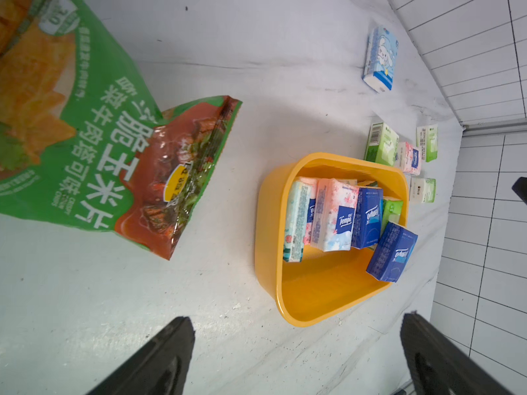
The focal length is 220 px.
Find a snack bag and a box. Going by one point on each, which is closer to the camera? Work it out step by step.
Snack bag: pixel (76, 155), depth: about 11.9 cm
Box: pixel (395, 247), depth: about 29.0 cm
Compare the depths: 11.9 < 29.0
Closer: snack bag
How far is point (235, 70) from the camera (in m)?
0.218
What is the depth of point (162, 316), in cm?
19.6
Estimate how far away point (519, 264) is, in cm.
59.7
